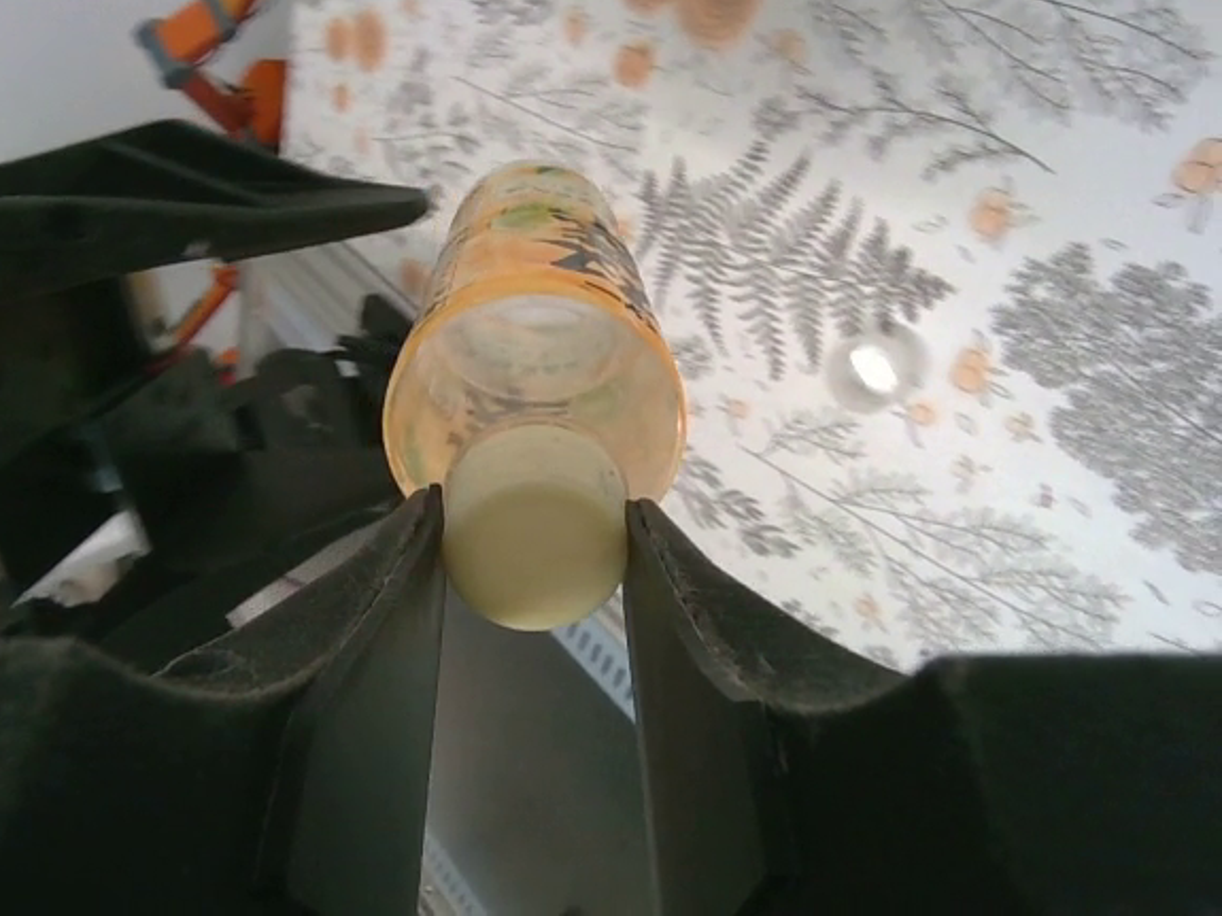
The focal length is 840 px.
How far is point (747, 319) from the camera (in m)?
0.389
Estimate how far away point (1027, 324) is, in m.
0.301
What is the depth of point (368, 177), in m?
0.597
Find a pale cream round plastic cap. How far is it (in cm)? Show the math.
Pixel: (534, 496)
Edges: (534, 423), (534, 630)
Span in the image = 630 - 423 = 207 px
Real span: about 3.5 cm
Distance from the camera = focal length * real span / span in the image = 840 * 3.5 / 207 = 14.2 cm
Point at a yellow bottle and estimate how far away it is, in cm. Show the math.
Pixel: (534, 396)
Edges: (406, 346), (681, 454)
Span in the image = sqrt((681 - 406)^2 + (454 - 346)^2) = 295 px
Real span: about 5.9 cm
Distance from the camera = focal length * real span / span in the image = 840 * 5.9 / 295 = 16.8 cm
